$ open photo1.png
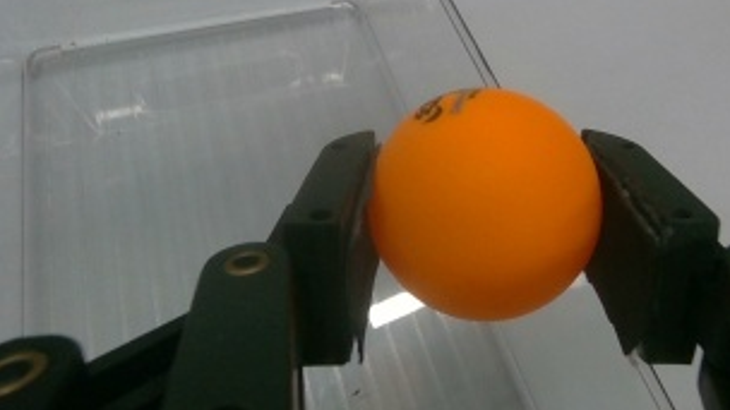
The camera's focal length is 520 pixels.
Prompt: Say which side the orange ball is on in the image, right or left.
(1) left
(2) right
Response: (2)

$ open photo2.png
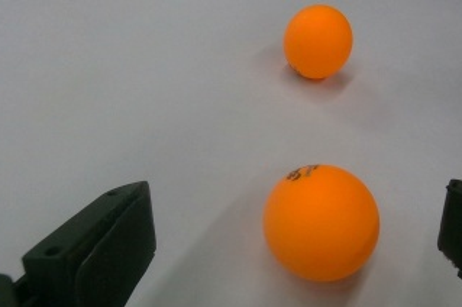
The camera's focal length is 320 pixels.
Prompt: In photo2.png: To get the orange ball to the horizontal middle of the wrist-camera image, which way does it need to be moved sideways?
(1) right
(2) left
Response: (2)

